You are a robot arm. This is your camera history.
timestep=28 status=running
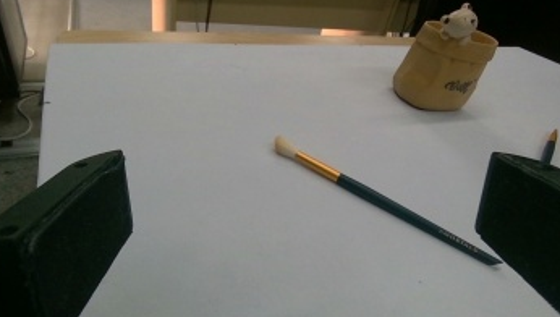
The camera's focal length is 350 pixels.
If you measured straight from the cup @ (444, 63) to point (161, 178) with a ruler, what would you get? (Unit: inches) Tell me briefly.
Roughly 11.4 in in a straight line.
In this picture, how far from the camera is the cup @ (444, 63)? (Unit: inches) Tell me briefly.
Somewhere near 13.8 in.
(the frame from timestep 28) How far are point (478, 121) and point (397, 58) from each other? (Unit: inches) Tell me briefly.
approx 6.4 in
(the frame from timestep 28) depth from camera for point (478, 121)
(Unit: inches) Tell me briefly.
Its depth is about 15.2 in.
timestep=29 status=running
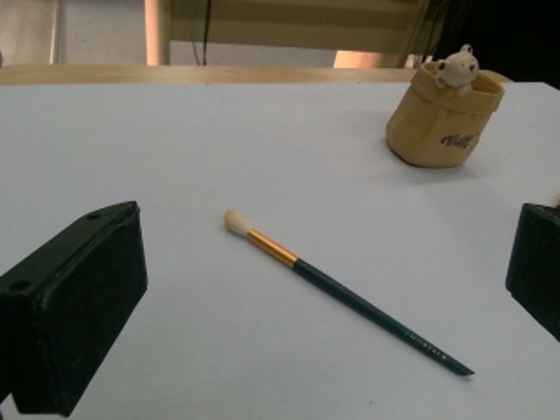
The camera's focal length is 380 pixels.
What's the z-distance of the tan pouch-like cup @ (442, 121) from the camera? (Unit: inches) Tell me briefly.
It's about 12.5 in away.
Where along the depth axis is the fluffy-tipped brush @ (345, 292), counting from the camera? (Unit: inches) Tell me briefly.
Roughly 8.5 in from the viewpoint.
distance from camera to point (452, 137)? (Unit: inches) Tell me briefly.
12.9 in or so.
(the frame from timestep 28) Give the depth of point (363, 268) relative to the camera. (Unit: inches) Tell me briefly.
Its depth is about 7.8 in.
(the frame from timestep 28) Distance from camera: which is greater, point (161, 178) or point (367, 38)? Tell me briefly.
That's point (367, 38).
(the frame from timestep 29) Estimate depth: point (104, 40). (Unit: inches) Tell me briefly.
Maybe 89.2 in.
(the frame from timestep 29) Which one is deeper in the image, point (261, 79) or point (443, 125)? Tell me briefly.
I think point (261, 79).
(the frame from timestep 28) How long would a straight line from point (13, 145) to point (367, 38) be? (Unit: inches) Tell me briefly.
Approximately 49.3 in.
